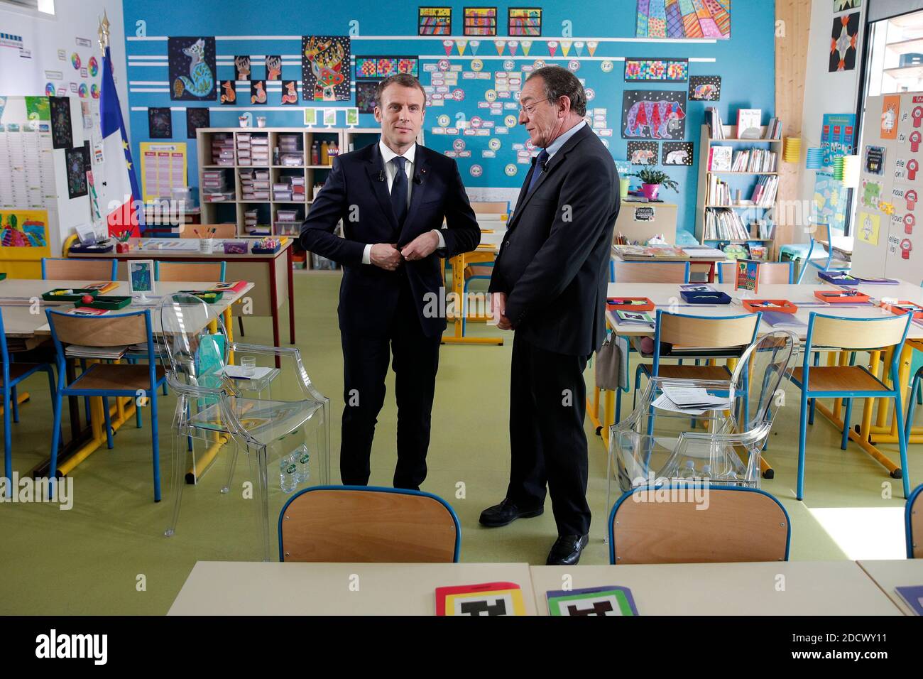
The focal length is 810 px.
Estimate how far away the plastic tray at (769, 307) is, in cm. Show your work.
Endpoints: (742, 304), (796, 306)
Real size ≈ 29.7 cm
Apparent size = √((796 - 742)² + (306 - 304)²) = 54 px
Distance from the camera = focal length · real size / apparent size = 810 · 29.7 / 54 = 445.5 cm
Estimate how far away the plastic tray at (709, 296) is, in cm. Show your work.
Endpoints: (680, 297), (731, 297)
Real size ≈ 28.2 cm
Apparent size = 731 - 680 = 51 px
Distance from the camera = focal length · real size / apparent size = 810 · 28.2 / 51 = 447.9 cm
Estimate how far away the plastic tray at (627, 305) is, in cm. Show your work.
Endpoints: (606, 304), (654, 304)
Real size ≈ 25.8 cm
Apparent size = 654 - 606 = 48 px
Distance from the camera = focal length · real size / apparent size = 810 · 25.8 / 48 = 435.4 cm
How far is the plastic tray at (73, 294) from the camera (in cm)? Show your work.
Endpoints: (41, 295), (97, 294)
Real size ≈ 29.8 cm
Apparent size = √((97 - 41)² + (295 - 294)²) = 56 px
Distance from the camera = focal length · real size / apparent size = 810 · 29.8 / 56 = 431.0 cm
